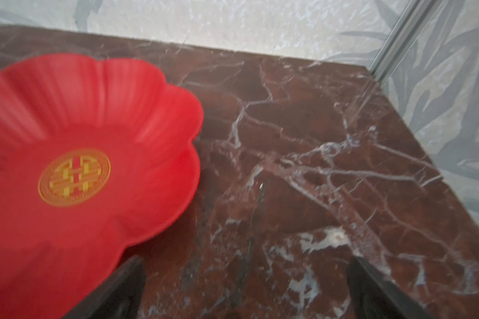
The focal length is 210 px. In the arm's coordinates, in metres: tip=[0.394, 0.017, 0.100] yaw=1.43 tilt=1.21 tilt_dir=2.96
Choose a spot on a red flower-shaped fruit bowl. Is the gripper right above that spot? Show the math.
Red flower-shaped fruit bowl: at (79, 165)
Spot straight below the gripper: (229, 300)
Gap right in the image ≈ -0.157 m
Gap up in the image ≈ 0.105 m
Image right, in the arm's axes = (cos(yaw), sin(yaw)) = (cos(1.43), sin(1.43)) = (0.140, 0.990)
Image up, in the arm's axes = (-sin(yaw), cos(yaw)) = (-0.990, 0.140)
Move = gap right * image right + gap up * image up = -0.157 * (0.140, 0.990) + 0.105 * (-0.990, 0.140) = (-0.126, -0.141) m
New position = tip + move = (0.394, 0.017) + (-0.126, -0.141) = (0.268, -0.124) m
Distance to move = sqrt((-0.126)^2 + (-0.141)^2) = 0.189 m
Lined up (within 0.02 m)? 0.189 >= 0.02, so no
